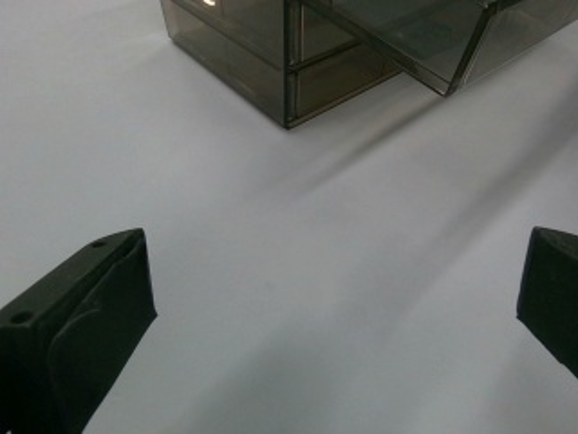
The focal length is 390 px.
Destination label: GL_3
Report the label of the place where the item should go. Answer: The item should go to GL_3.
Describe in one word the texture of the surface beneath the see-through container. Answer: Smooth
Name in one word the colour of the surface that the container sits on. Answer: White
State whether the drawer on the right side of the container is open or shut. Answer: The drawer is open.
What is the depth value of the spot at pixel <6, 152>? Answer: about 0.206 metres
